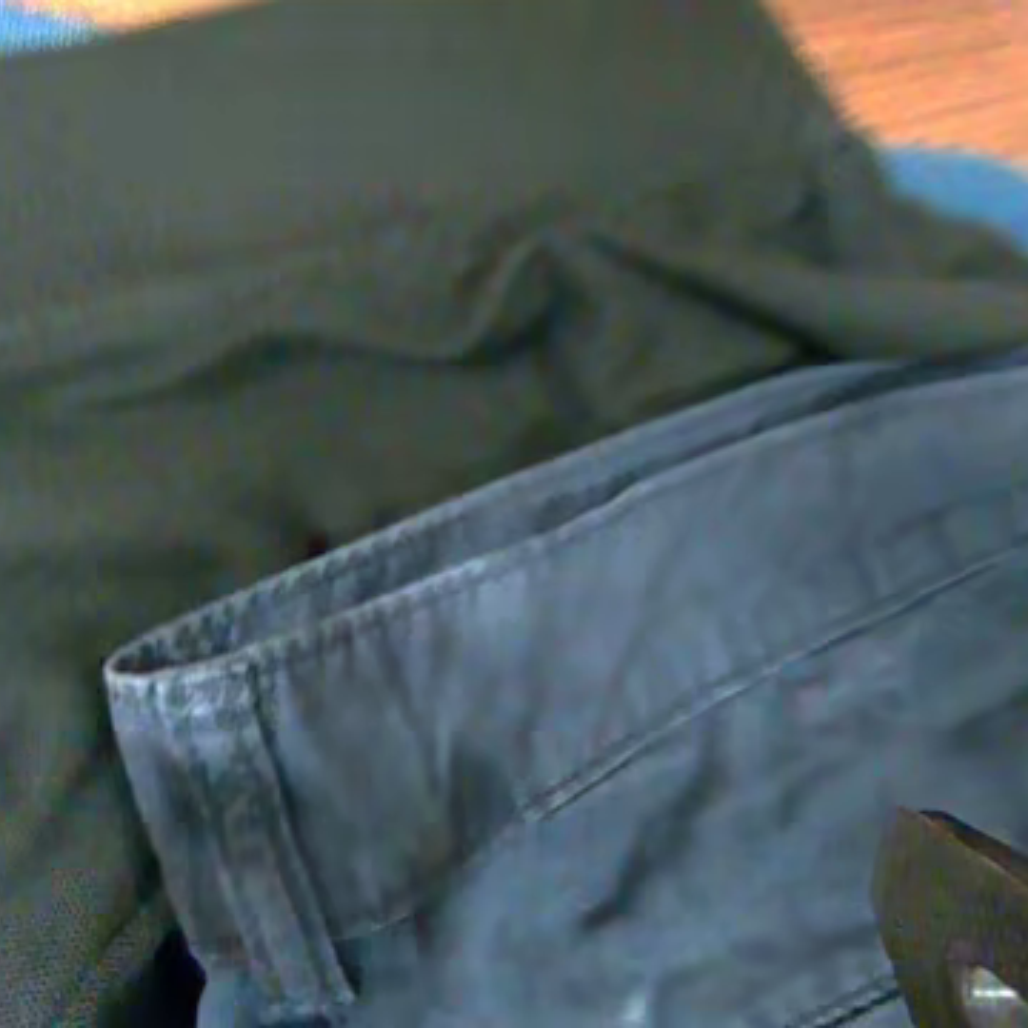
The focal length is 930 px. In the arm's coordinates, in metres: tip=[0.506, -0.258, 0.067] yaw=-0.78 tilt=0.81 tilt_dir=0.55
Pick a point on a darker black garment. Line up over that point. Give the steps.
Darker black garment: at (249, 269)
Spot straight below the gripper: (382, 851)
Error right in the picture: about -0.026 m
Error up in the picture: about 0.089 m
Picture right, in the arm's axes = (cos(yaw), sin(yaw)) = (cos(-0.78), sin(-0.78)) = (0.711, -0.703)
Picture up, in the arm's axes = (-sin(yaw), cos(yaw)) = (0.703, 0.711)
Move = error right * picture right + error up * picture up = -0.026 * (0.711, -0.703) + 0.089 * (0.703, 0.711) = (0.044, 0.082) m
Goal = tip + move = (0.506, -0.258) + (0.044, 0.082) = (0.550, -0.176) m
Distance to move = sqrt(0.044^2 + 0.082^2) = 0.093 m
Lined up before the move (within 0.02 m)? 0.093 >= 0.02, so no
